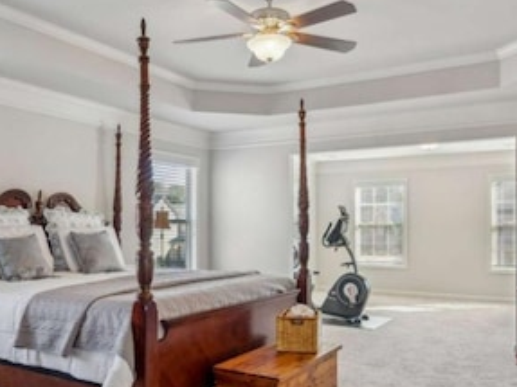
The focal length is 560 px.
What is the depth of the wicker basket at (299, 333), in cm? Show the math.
Endpoints: (275, 333), (319, 333)
True size ≈ 27.5 cm
Size in the image = 319 − 275 = 44 px
Depth = focal length × true size ÷ size in the image = 560 × 27.5 ÷ 44 = 350.0 cm
